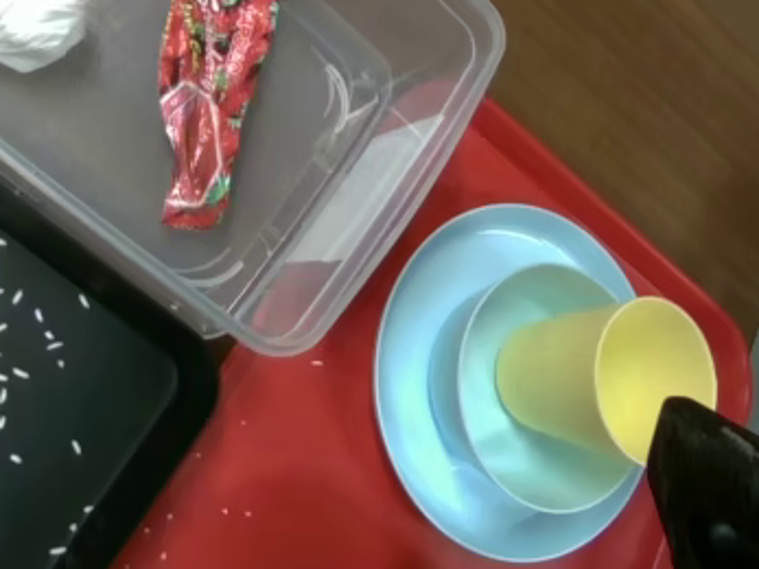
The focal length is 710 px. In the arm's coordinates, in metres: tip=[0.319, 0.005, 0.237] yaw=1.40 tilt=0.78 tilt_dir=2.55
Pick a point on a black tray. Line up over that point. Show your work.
Black tray: pixel (123, 401)
Where the gripper would land: (102, 379)
Offset right in the picture ≈ 0.010 m
Offset up in the picture ≈ -0.009 m
Picture right, in the arm's axes = (cos(yaw), sin(yaw)) = (cos(1.40), sin(1.40)) = (0.170, 0.985)
Picture up, in the arm's axes = (-sin(yaw), cos(yaw)) = (-0.985, 0.170)
Move = offset right · picture right + offset up · picture up = 0.010 · (0.170, 0.985) + (-0.009) · (-0.985, 0.170) = (0.011, 0.008) m
New position = tip + move = (0.319, 0.005) + (0.011, 0.008) = (0.330, 0.013) m
Distance to move = √(0.011² + 0.008²) = 0.014 m
Lined up already (within 0.02 m)? 0.014 < 0.02, so yes
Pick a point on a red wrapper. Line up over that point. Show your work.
Red wrapper: pixel (219, 25)
Where the gripper would land: (102, 379)
Offset right in the picture ≈ 0.042 m
Offset up in the picture ≈ 0.174 m
Picture right, in the arm's axes = (cos(yaw), sin(yaw)) = (cos(1.40), sin(1.40)) = (0.170, 0.985)
Picture up, in the arm's axes = (-sin(yaw), cos(yaw)) = (-0.985, 0.170)
Move = offset right · picture right + offset up · picture up = 0.042 · (0.170, 0.985) + 0.174 · (-0.985, 0.170) = (-0.164, 0.071) m
New position = tip + move = (0.319, 0.005) + (-0.164, 0.071) = (0.155, 0.076) m
Distance to move = √((-0.164)² + 0.071²) = 0.179 m
Lined up already (within 0.02 m)? 0.179 ≥ 0.02, so no
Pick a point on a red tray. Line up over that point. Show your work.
Red tray: pixel (283, 500)
Where the gripper would land: (102, 379)
Offset right in the picture ≈ 0.087 m
Offset up in the picture ≈ -0.055 m
Picture right, in the arm's axes = (cos(yaw), sin(yaw)) = (cos(1.40), sin(1.40)) = (0.170, 0.985)
Picture up, in the arm's axes = (-sin(yaw), cos(yaw)) = (-0.985, 0.170)
Move = offset right · picture right + offset up · picture up = 0.087 · (0.170, 0.985) + (-0.055) · (-0.985, 0.170) = (0.069, 0.076) m
New position = tip + move = (0.319, 0.005) + (0.069, 0.076) = (0.388, 0.081) m
Distance to move = √(0.069² + 0.076²) = 0.103 m
Lined up already (within 0.02 m)? 0.103 ≥ 0.02, so no
